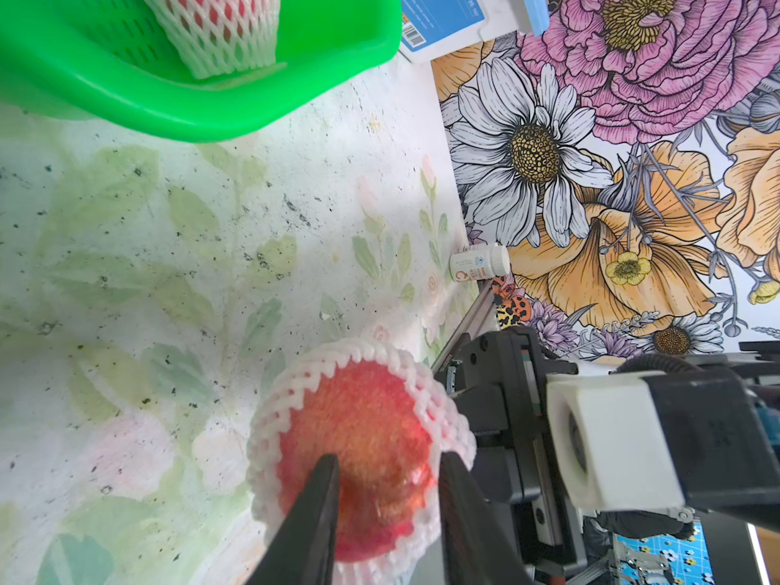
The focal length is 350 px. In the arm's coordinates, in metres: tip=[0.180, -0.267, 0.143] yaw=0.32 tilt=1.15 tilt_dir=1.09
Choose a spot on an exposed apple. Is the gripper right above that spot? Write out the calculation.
Exposed apple: pixel (364, 440)
Spot straight below the gripper: (367, 470)
Gap right in the picture ≈ 0.002 m
Gap up in the picture ≈ 0.008 m
Picture right, in the arm's axes = (cos(yaw), sin(yaw)) = (cos(0.32), sin(0.32)) = (0.949, 0.315)
Picture up, in the arm's axes = (-sin(yaw), cos(yaw)) = (-0.315, 0.949)
Move = gap right × picture right + gap up × picture up = 0.002 × (0.949, 0.315) + 0.008 × (-0.315, 0.949) = (-0.001, 0.008) m
Goal = tip + move = (0.180, -0.267) + (-0.001, 0.008) = (0.179, -0.259) m
Length of the move = √((-0.001)² + 0.008²) = 0.008 m
Lined up (within 0.02 m)? 0.008 < 0.02, so yes
